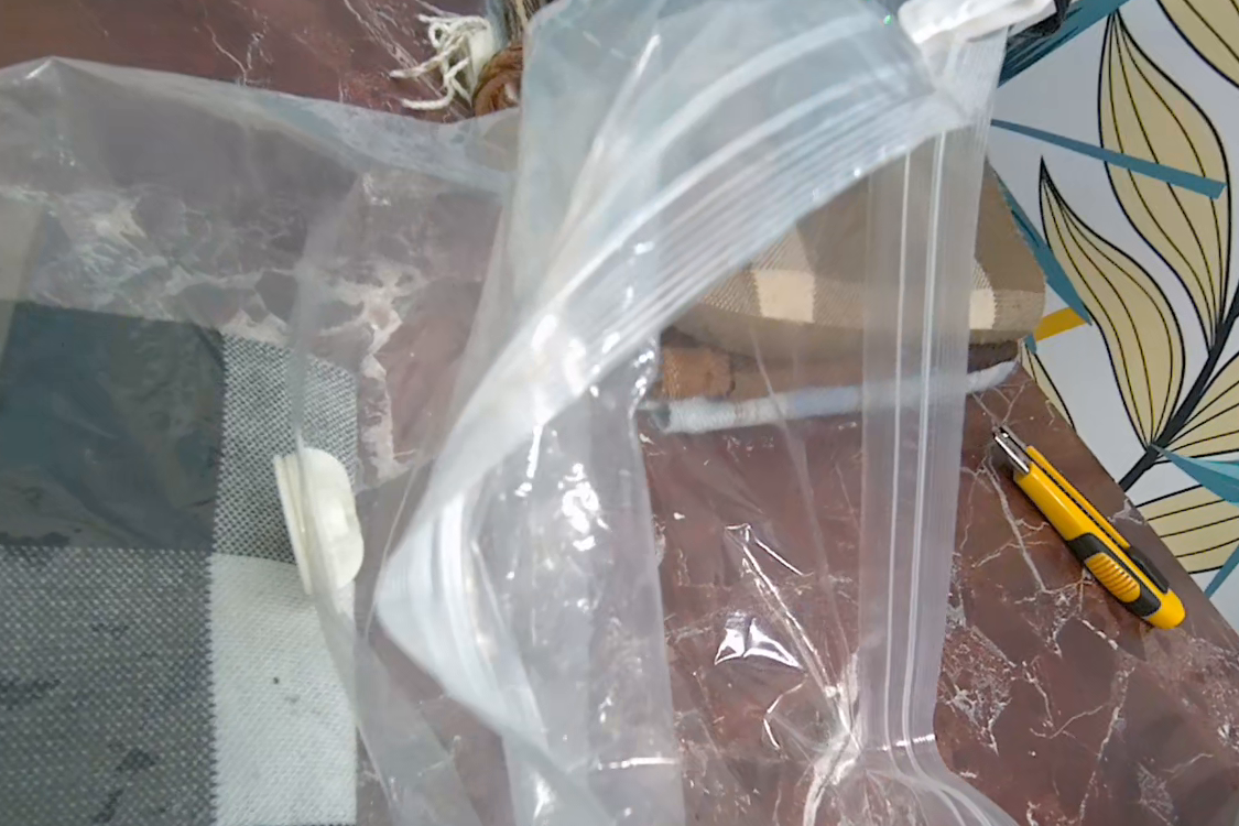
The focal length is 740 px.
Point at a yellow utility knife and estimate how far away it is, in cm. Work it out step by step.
Position in the image: (1098, 544)
Opposite edges: (994, 442), (1177, 624)
Size in the image = sqrt((1177 - 994)^2 + (624 - 442)^2) = 258 px
Real size ≈ 15.4 cm
Depth = focal length * real size / size in the image = 740 * 15.4 / 258 = 44.2 cm
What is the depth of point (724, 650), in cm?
31.6
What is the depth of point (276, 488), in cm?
26.0
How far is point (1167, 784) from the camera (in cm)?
41.2
